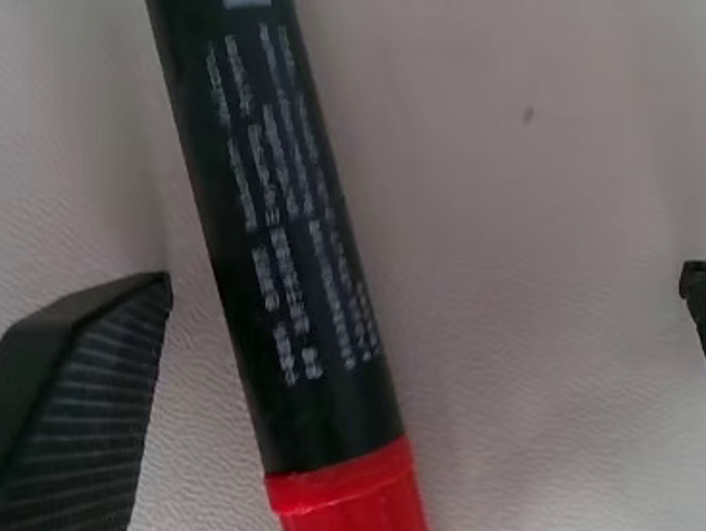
Q1. Quick check: how far is the red marker at pixel [272, 226] from the spot at pixel [520, 164]? In mm, please.
A1. 37 mm

Q2. Is the camera more than 50 mm away from the red marker at pixel [272, 226]? True or false?
A2. True

Q3. Report the depth value at the spot at pixel [422, 378]. In mm, please.
A3. 103 mm

